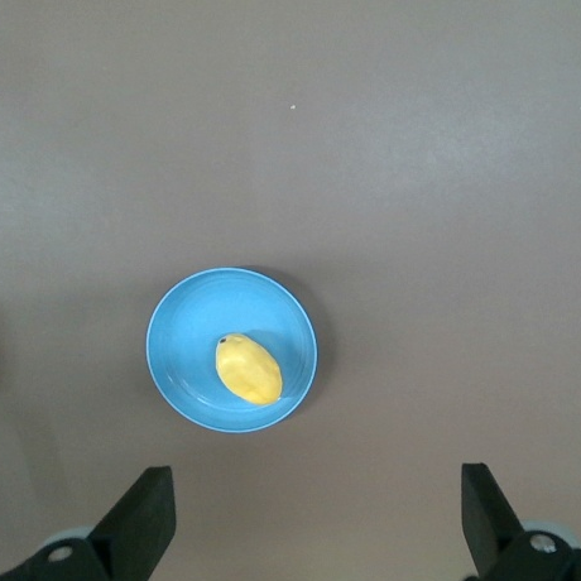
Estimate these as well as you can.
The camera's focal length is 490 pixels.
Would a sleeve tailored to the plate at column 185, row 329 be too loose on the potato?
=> yes
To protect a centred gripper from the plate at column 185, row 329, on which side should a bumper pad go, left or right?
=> left
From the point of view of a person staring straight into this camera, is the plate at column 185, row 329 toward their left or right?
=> right
